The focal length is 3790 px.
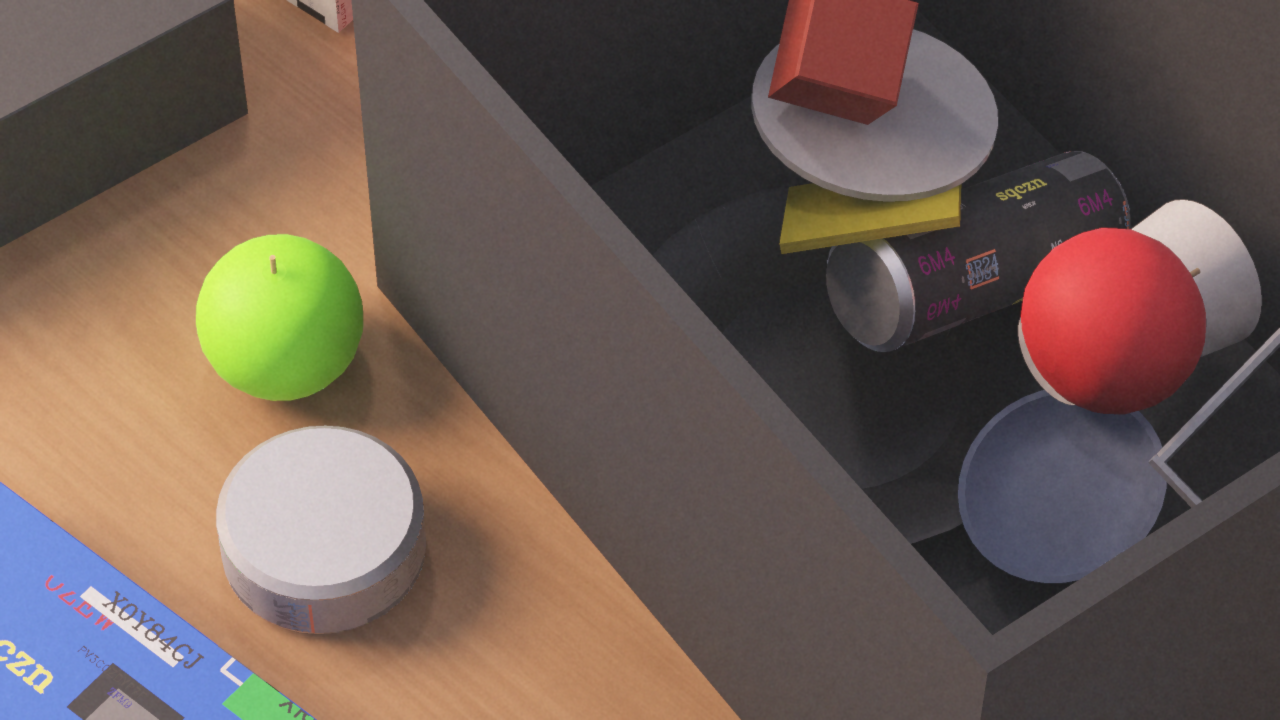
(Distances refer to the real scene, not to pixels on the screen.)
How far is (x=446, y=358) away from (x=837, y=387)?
0.168 m

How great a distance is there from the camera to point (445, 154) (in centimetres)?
150.2

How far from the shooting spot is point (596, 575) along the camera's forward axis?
5.175ft

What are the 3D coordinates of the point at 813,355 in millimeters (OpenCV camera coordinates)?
(75, -2, 1634)

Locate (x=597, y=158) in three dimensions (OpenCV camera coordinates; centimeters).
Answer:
(-1.9, -8.9, 167.9)

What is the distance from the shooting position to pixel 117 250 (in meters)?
1.674

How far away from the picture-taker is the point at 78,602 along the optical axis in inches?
60.00

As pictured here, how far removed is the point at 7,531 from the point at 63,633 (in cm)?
5.5

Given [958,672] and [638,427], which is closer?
[958,672]

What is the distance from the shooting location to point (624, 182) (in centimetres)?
169.3

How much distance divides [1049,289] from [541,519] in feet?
0.833

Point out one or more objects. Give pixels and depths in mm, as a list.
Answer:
- can (321, 529): 1548 mm

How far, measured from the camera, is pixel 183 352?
5.387ft

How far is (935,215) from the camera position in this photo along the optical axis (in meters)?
1.541

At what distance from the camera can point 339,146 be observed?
5.603 feet

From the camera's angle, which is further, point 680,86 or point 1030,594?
point 680,86

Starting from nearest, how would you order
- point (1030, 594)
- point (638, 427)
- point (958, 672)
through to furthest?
point (958, 672), point (638, 427), point (1030, 594)

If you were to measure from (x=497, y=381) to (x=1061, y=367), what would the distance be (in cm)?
25.2
